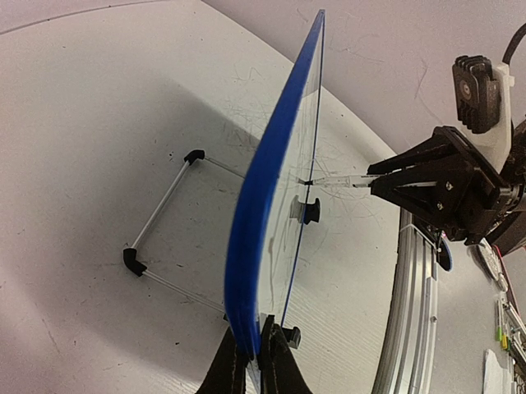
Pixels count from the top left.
Need the left-right offset of the whiteboard @ x=271, y=189 wrt the fingertips. 0.3 centimeters right
